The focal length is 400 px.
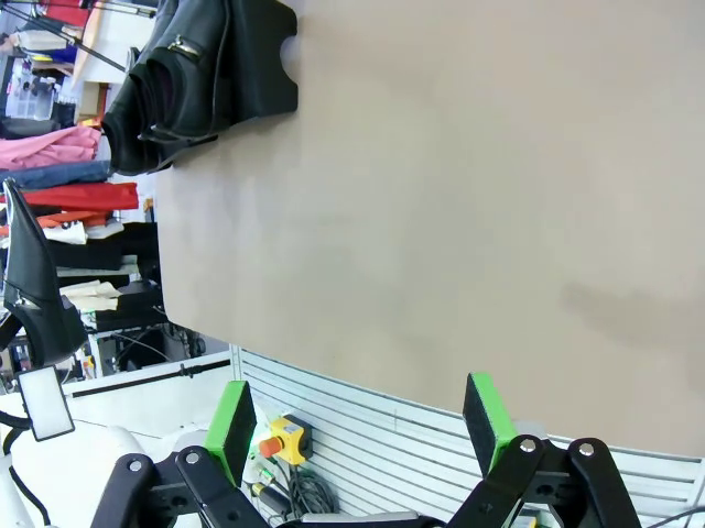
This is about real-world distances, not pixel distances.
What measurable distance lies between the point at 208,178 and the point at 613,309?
2.195 ft

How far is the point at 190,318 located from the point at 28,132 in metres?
1.668

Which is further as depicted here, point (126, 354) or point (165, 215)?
point (126, 354)

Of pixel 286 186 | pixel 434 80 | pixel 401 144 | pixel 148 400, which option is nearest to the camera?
pixel 434 80

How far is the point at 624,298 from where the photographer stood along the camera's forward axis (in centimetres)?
27.2

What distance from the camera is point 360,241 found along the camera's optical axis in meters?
0.460

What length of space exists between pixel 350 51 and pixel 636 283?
0.400 m

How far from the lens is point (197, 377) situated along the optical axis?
1.134 meters

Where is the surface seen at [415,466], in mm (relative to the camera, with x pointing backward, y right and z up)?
(-610, 106, -326)

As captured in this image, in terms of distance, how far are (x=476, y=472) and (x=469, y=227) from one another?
38.8 cm

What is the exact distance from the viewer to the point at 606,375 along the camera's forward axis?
0.935 feet

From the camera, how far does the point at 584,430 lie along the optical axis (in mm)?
298

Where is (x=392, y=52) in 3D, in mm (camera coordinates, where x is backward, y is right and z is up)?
(-400, 45, 244)

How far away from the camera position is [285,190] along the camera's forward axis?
0.545 m

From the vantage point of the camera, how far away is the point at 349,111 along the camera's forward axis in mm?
452

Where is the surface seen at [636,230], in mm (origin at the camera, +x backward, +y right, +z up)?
(-260, 224, 32)

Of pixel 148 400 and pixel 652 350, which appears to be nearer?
pixel 652 350

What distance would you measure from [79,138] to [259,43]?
170.1 cm

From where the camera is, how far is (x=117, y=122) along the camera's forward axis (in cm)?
59.4

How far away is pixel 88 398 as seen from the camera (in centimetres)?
88.6

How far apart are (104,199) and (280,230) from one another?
59.34 inches

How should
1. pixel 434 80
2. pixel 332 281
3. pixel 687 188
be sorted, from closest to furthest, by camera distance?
pixel 687 188 < pixel 434 80 < pixel 332 281

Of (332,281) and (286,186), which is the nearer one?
(332,281)
